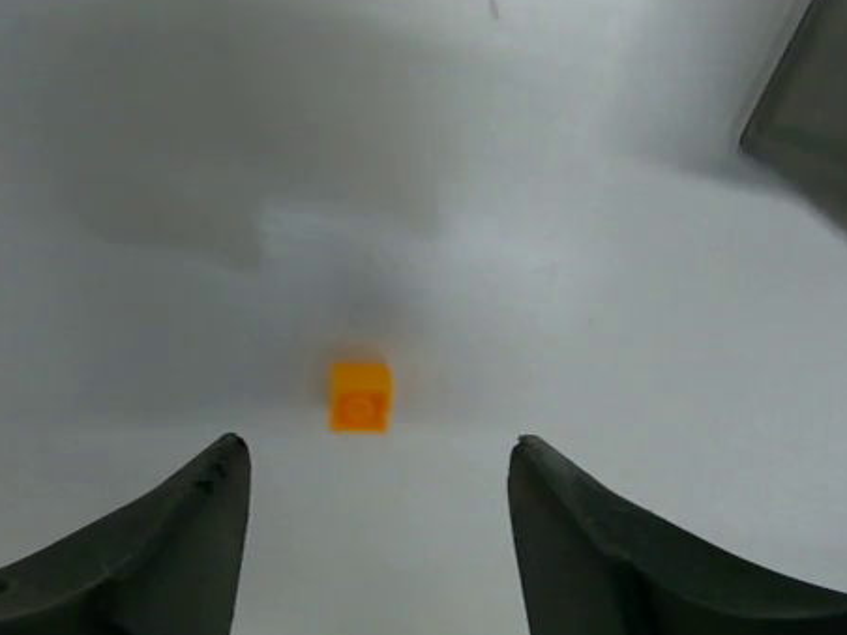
- To grasp the small orange lego at x=360, y=394, what opening width is needed? (in millimeters) Digits only.
= 16
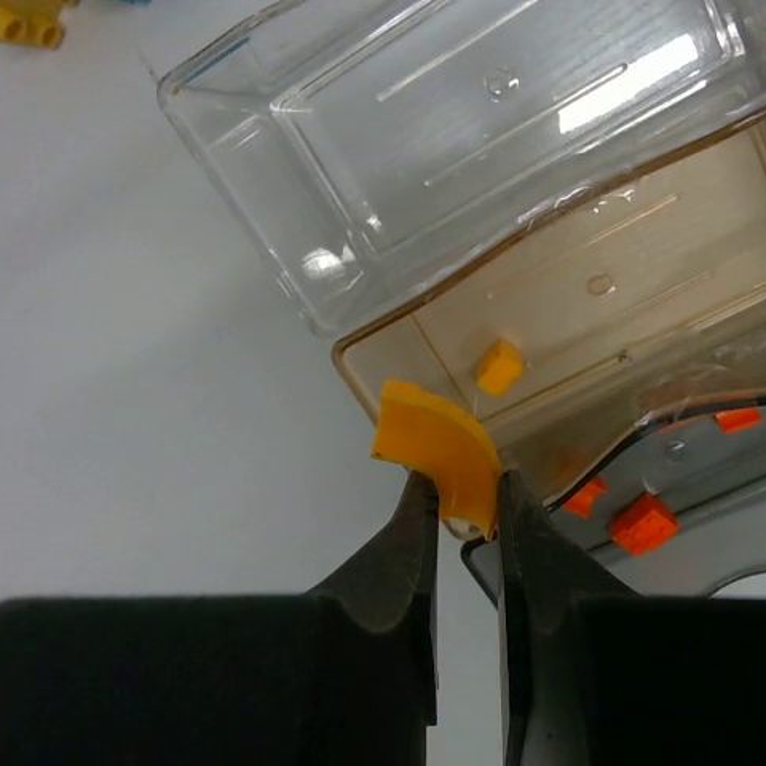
- To grasp the small orange plastic brick at x=647, y=525, what opening width is needed? (in millimeters) Digits only.
= 26
